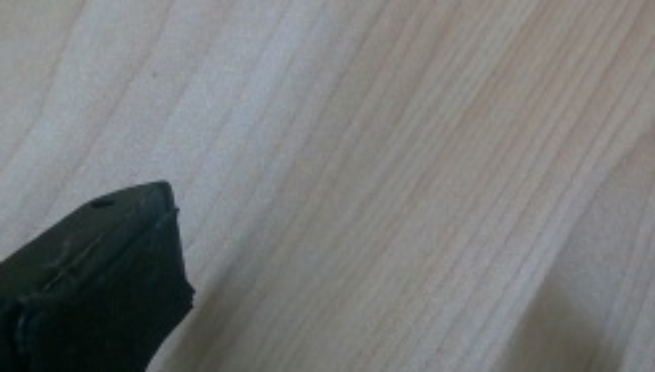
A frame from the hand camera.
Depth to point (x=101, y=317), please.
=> around 0.07 metres
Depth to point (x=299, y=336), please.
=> around 0.11 metres
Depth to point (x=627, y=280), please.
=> around 0.11 metres
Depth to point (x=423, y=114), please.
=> around 0.12 metres
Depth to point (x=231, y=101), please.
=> around 0.12 metres
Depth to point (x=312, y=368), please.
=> around 0.10 metres
